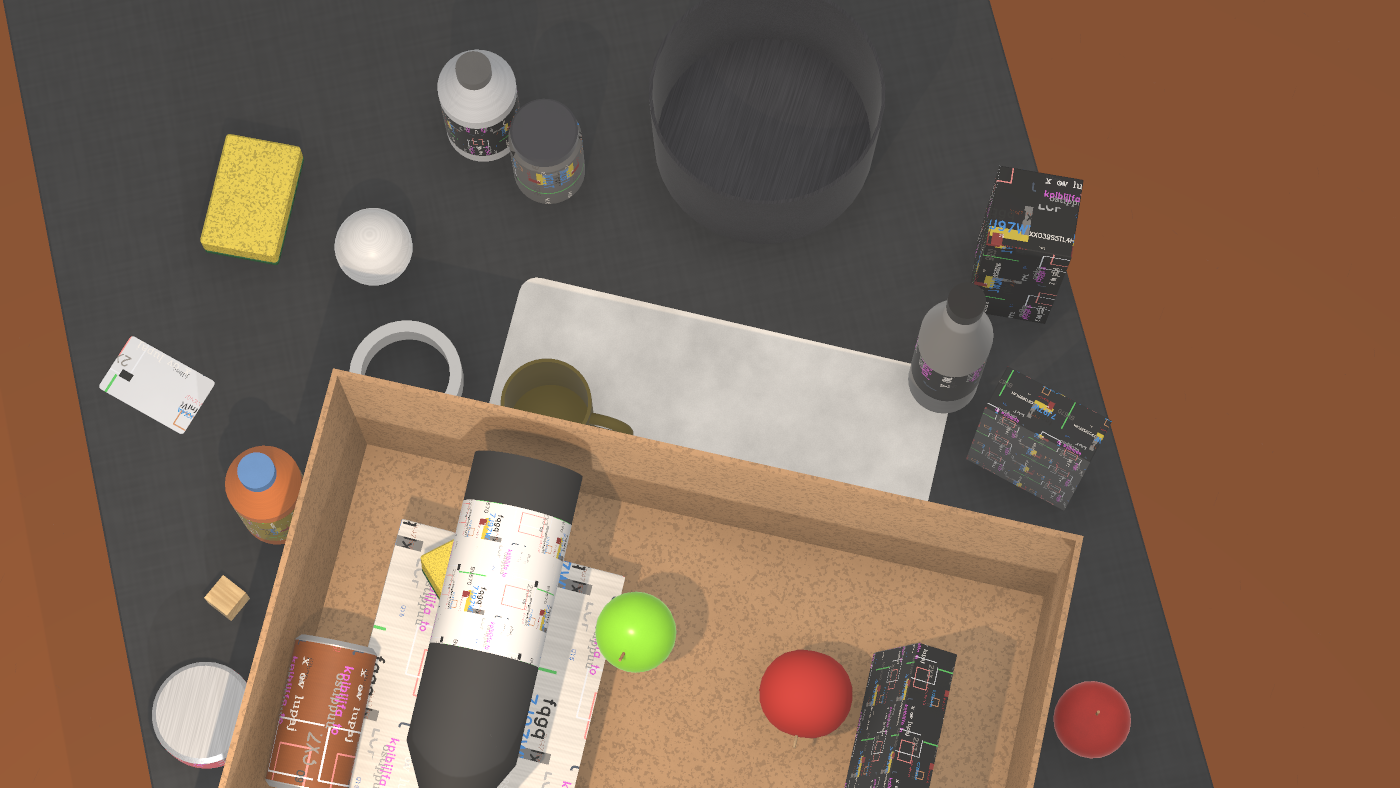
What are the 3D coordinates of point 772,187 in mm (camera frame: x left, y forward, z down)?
(-64, 2576, -181)

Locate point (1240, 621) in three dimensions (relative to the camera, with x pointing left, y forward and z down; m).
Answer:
(-0.608, 3.307, 0.256)

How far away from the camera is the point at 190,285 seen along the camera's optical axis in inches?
100.60

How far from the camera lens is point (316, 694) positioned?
2.31m

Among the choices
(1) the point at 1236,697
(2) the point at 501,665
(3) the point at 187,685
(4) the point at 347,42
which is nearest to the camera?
(2) the point at 501,665

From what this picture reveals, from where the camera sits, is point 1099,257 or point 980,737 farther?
point 1099,257

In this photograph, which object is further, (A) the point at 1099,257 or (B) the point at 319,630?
(A) the point at 1099,257

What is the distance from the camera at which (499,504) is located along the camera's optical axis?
7.493ft

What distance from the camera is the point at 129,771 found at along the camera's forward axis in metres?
3.26

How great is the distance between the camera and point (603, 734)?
2.45m

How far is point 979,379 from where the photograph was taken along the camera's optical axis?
2477 millimetres

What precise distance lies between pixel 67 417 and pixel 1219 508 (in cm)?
132.0

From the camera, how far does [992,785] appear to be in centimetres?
243.8

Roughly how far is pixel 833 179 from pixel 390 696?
60.2cm

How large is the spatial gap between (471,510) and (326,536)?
17.8cm

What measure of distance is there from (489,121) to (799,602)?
48.5 centimetres

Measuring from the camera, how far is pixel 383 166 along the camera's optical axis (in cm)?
258.5
